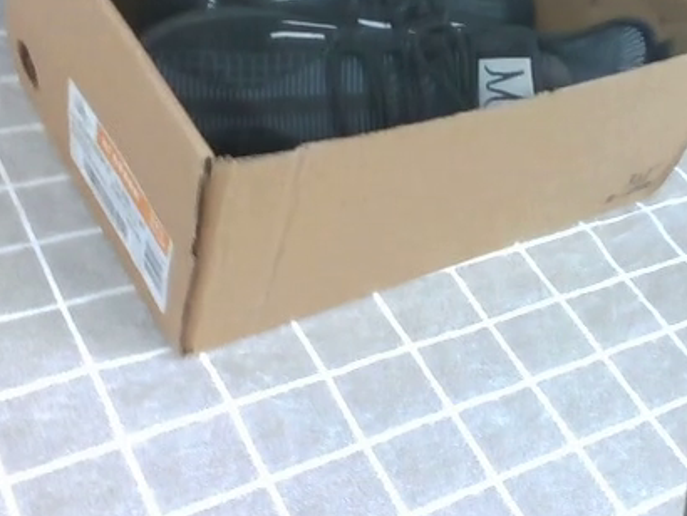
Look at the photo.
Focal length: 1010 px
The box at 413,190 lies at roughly 429 mm from the camera.
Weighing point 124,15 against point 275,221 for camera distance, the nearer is point 275,221.
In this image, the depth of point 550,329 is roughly 497 mm.
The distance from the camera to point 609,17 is 567 mm.
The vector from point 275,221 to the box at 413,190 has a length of 67 mm.
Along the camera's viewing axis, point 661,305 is 525 mm out.
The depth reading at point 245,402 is 434 mm.
